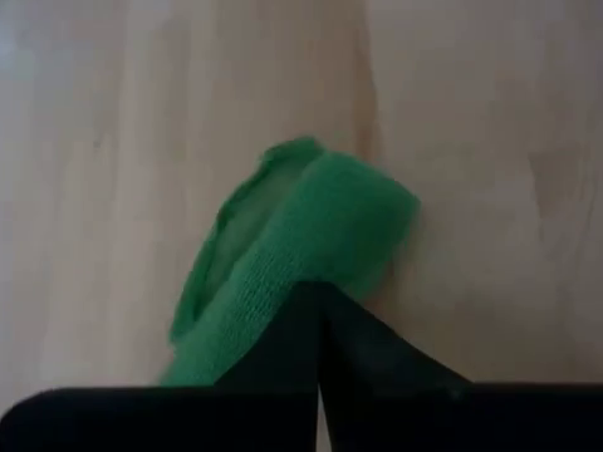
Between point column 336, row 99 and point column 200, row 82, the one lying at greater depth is point column 200, row 82.
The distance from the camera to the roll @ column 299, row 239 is 12cm.
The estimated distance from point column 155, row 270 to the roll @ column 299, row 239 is 8cm.
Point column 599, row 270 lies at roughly 11cm from the camera.
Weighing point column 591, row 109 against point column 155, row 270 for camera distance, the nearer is point column 591, row 109.
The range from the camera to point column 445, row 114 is 14cm.
